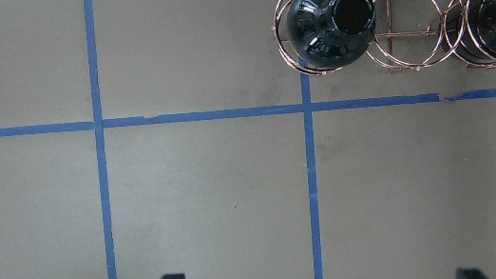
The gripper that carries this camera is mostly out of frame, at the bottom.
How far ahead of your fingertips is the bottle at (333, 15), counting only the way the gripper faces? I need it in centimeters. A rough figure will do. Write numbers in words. Eleven centimetres.
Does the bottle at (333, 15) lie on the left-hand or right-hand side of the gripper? Right.
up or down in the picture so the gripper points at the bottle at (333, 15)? Up.
